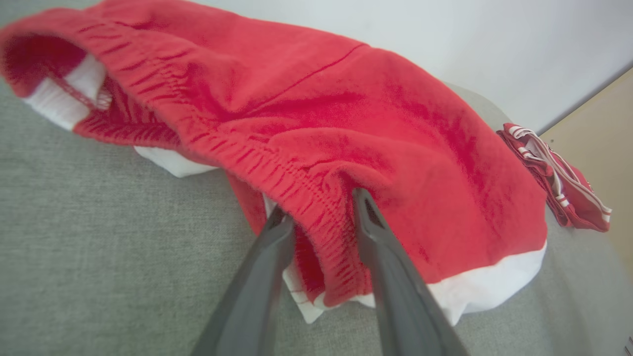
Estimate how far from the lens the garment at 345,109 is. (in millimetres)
136

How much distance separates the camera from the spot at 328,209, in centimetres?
10.0

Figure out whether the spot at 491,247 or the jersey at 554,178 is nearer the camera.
spot at 491,247

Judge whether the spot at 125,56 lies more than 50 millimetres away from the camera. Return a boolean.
True

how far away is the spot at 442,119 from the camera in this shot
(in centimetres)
15.7

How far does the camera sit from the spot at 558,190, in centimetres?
30.3

